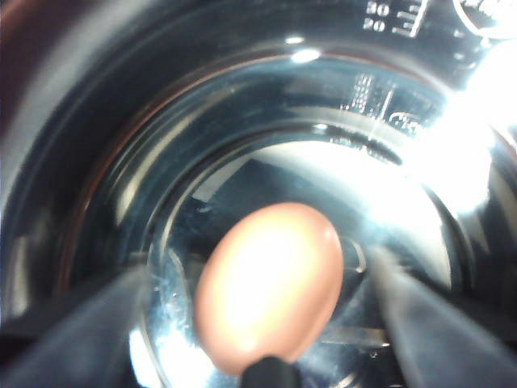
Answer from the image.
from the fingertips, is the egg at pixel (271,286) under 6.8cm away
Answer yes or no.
Yes.
